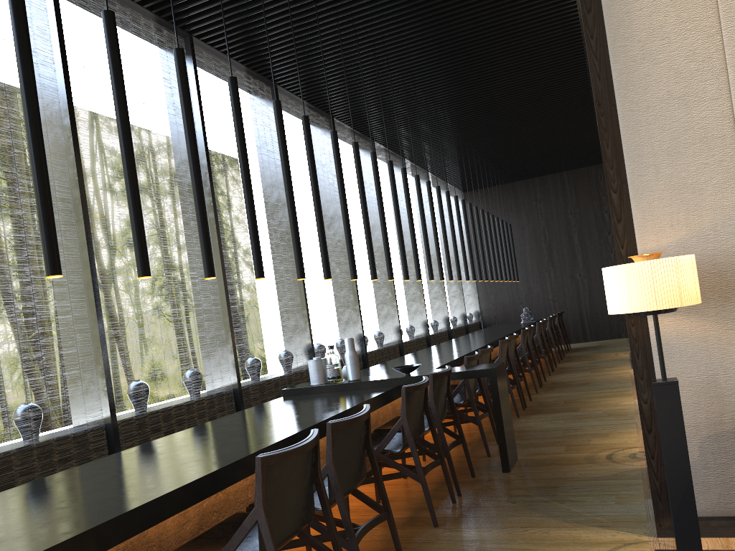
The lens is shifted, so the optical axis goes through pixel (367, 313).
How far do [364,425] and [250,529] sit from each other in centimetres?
98

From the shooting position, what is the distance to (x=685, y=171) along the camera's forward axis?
9.75 ft

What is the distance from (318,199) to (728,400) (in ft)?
10.0

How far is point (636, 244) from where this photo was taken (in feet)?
10.1

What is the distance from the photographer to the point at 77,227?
4.22 meters

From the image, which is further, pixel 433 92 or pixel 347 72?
pixel 433 92

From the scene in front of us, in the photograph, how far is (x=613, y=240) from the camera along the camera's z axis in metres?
14.2

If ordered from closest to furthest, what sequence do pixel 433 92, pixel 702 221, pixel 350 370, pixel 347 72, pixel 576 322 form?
pixel 702 221 < pixel 350 370 < pixel 347 72 < pixel 433 92 < pixel 576 322

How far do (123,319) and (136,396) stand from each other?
1898 centimetres

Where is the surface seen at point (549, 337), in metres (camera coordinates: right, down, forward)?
(3.23, 0.43, 11.27)

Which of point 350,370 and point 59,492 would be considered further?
point 350,370

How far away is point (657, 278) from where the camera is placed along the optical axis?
2599 millimetres

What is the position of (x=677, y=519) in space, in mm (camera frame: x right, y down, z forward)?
(1337, 891, 2737)

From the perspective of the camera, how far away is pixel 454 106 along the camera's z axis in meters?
8.70

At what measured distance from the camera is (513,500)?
12.9 feet

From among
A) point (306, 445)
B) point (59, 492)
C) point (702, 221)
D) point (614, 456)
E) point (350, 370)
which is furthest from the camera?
point (350, 370)

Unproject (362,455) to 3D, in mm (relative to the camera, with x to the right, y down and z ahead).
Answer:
(-23, 696, 3095)

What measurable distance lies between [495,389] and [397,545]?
177 centimetres

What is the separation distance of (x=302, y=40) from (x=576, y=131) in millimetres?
6532

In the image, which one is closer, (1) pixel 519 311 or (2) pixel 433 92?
(2) pixel 433 92

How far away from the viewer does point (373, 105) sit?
26.8 feet

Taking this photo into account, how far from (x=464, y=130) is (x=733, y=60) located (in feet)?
23.8

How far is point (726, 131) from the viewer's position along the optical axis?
2904 mm
